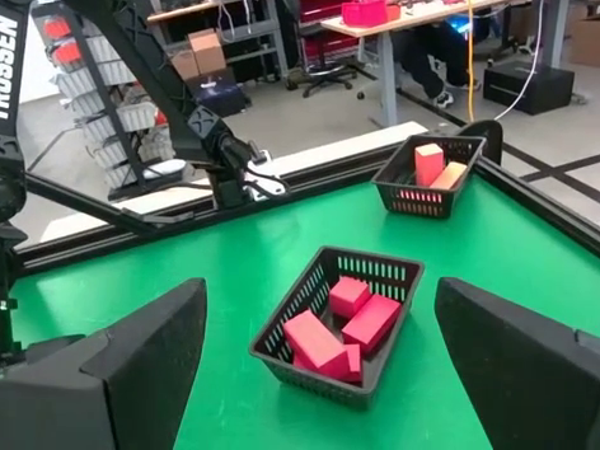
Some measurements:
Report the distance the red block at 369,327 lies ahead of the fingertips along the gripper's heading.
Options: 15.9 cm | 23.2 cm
23.2 cm
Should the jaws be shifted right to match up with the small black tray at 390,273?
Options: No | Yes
Yes
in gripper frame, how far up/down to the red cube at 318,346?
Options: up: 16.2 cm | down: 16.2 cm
down: 16.2 cm
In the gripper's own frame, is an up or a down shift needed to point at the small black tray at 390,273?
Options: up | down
down
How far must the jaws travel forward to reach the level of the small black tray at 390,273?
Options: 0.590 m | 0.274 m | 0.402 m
0.274 m
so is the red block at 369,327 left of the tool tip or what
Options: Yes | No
No
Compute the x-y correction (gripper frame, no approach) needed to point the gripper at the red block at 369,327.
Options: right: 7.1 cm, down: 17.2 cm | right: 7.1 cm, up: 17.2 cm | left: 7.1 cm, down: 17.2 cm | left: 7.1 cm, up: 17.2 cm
right: 7.1 cm, down: 17.2 cm
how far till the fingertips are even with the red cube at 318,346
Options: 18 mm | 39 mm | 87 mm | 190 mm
190 mm
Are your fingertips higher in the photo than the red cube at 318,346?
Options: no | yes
yes
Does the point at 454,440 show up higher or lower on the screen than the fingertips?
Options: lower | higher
lower
